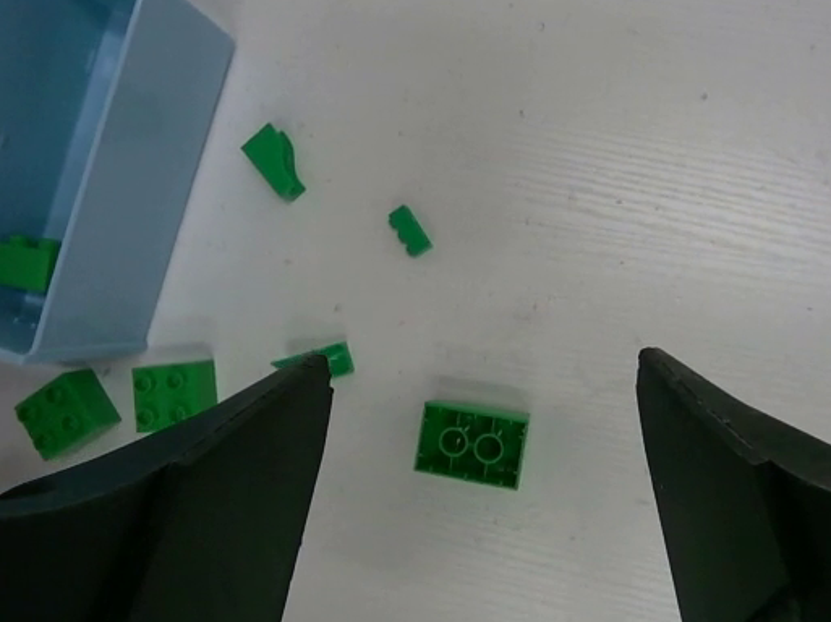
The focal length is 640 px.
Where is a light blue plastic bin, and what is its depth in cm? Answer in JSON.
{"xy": [107, 143], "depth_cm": 25.5}
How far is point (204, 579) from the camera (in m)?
0.087
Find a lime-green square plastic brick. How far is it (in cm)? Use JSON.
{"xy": [172, 394], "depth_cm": 30.0}
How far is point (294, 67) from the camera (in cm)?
32.1
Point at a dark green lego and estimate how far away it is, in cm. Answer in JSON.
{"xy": [472, 443], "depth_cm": 28.7}
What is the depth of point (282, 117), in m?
0.320
